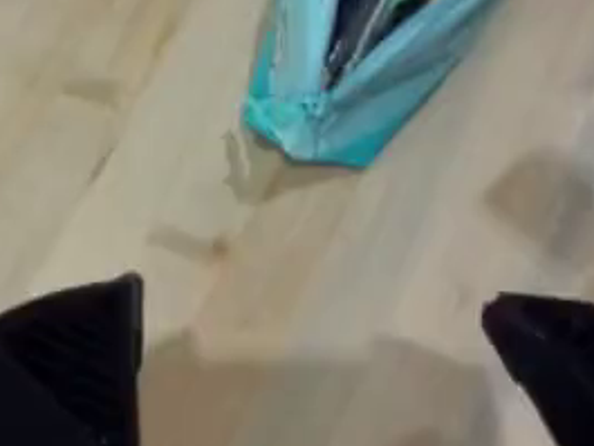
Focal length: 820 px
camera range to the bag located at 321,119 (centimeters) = 41.7
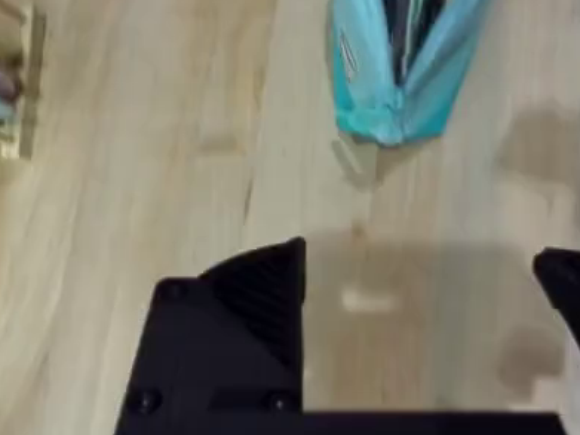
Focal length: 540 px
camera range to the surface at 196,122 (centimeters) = 42.5
